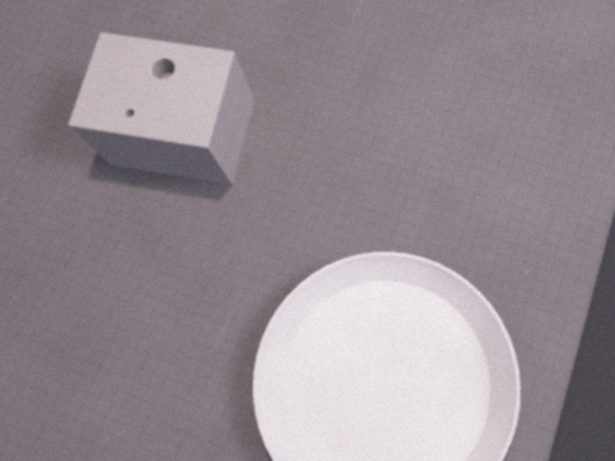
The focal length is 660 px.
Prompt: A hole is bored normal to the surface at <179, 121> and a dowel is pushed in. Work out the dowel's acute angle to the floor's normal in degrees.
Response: 0 deg.

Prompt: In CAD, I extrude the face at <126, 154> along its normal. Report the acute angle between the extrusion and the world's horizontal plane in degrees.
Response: 0 deg.

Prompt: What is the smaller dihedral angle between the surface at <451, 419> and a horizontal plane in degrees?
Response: 0 deg.

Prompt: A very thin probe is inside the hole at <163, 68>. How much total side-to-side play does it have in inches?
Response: 0.6 inches.

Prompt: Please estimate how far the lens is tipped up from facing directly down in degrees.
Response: 17 deg.

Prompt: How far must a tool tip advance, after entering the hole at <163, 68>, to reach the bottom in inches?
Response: 0.6 inches.

